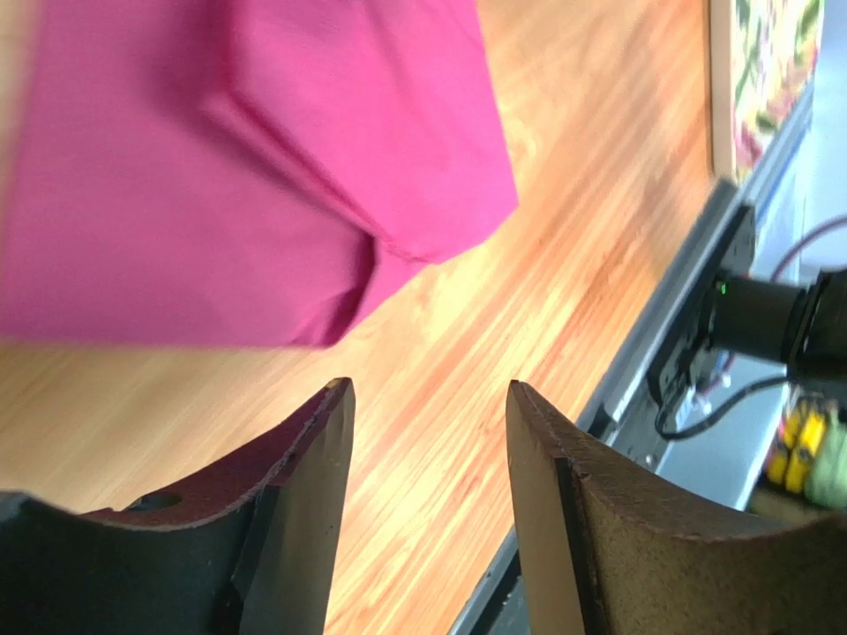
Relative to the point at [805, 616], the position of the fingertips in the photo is higher.
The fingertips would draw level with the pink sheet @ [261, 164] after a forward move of 47 mm.
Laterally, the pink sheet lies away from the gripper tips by 45 mm left.
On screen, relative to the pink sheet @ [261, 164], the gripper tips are lower.
